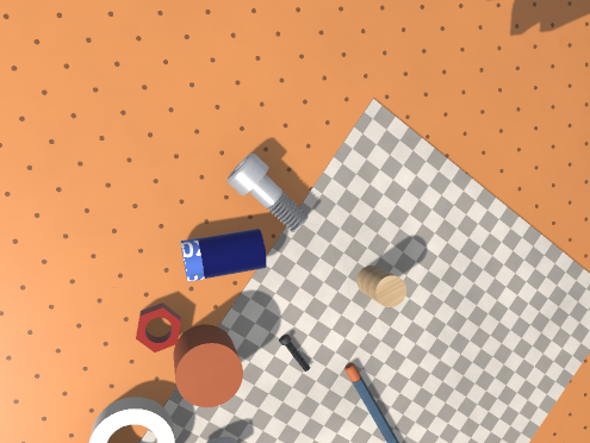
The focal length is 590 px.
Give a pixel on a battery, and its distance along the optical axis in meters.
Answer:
(223,254), 0.362 meters

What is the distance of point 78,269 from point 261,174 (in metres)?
0.129

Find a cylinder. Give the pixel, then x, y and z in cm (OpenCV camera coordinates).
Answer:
(206, 366), at (-5.3, 8.7, 35.1)

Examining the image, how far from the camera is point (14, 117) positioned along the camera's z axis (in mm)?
353

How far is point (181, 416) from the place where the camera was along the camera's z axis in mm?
393

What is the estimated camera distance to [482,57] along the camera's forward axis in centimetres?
41.6

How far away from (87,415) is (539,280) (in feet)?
1.103

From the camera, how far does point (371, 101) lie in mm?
400

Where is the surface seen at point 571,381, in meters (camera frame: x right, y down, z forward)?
(0.221, 0.128, 0.463)

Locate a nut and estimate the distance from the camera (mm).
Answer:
[165,339], 376 mm

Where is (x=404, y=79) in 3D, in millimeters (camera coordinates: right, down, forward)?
(75, -96, 405)

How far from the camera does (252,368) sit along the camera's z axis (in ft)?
1.315

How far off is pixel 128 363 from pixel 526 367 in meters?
0.296

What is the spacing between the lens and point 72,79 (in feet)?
1.176

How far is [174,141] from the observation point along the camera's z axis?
37.5 cm

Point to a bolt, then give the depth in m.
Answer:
(266,192), 0.370 m

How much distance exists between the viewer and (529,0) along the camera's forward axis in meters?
0.420
